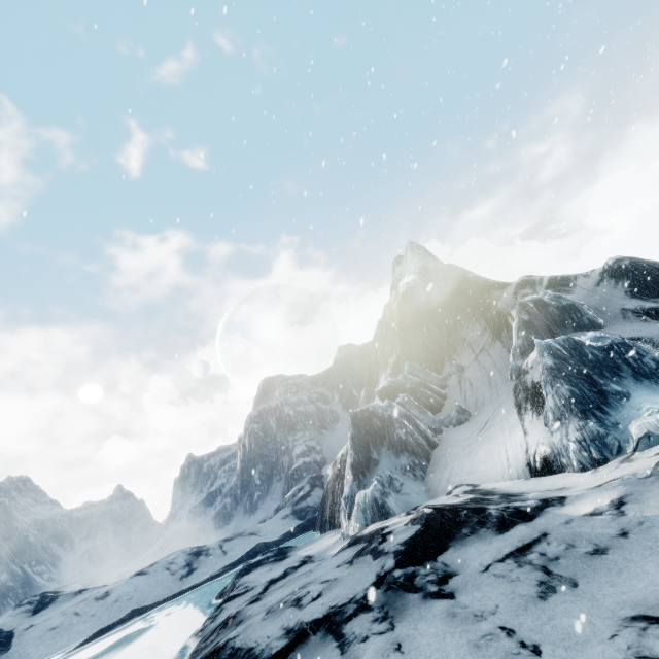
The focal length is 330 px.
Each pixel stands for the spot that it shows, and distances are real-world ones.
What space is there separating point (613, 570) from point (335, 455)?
5479 cm

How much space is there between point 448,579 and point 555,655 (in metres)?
3.46

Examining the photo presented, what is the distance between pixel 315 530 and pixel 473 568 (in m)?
25.2

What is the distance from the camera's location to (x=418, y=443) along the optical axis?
23297mm

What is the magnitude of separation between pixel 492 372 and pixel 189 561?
114 ft

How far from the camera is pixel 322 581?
10672 millimetres

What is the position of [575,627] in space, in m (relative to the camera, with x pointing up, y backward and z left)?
(-4.65, -5.14, -3.83)

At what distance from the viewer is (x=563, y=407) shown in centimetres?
1581

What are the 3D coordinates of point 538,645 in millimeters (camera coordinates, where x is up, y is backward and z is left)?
(-4823, -5035, -3186)

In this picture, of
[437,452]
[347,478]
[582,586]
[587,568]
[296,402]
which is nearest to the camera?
[582,586]

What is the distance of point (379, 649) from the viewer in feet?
21.1

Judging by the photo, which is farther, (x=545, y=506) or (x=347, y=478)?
(x=347, y=478)

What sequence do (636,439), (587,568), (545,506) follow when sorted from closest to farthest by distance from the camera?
(587,568) → (545,506) → (636,439)

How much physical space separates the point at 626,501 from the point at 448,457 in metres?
13.5

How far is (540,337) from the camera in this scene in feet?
78.5

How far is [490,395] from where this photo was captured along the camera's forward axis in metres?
25.6

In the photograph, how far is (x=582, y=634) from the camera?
16.2 feet

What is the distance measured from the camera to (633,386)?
14.8 meters

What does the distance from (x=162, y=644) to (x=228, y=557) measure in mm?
19111

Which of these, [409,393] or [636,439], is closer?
[636,439]

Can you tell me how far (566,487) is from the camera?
39.0ft

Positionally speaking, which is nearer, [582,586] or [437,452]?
[582,586]

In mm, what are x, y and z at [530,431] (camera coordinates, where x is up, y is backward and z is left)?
(-5422, -17438, -10653)
